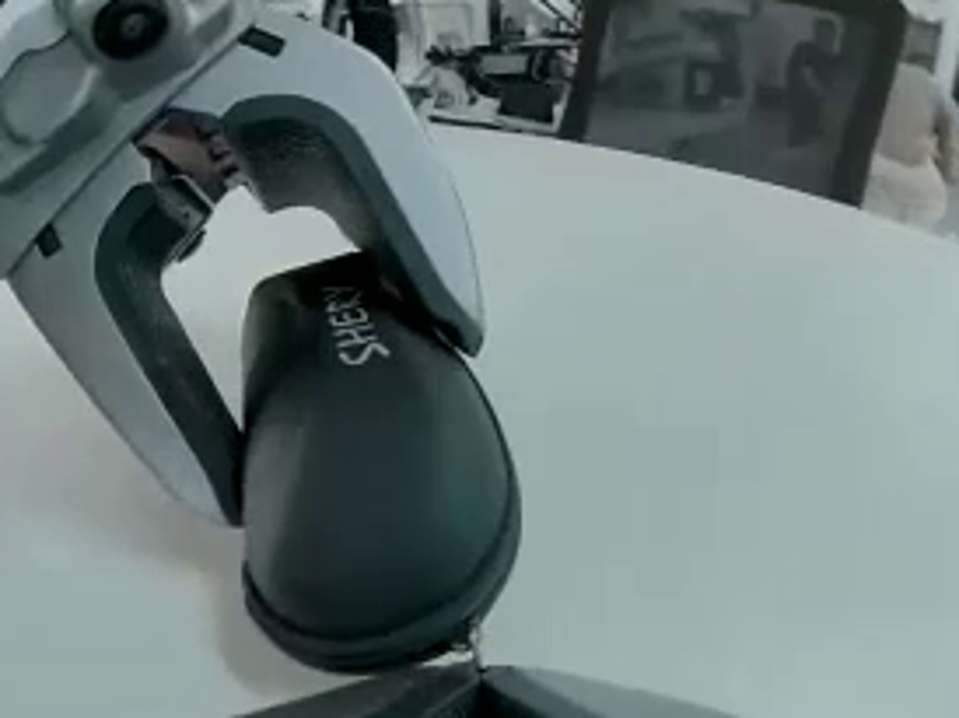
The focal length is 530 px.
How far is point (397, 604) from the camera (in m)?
0.103
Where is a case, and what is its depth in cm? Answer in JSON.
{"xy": [369, 474], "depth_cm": 11.1}
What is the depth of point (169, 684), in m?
0.125
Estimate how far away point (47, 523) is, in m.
0.172
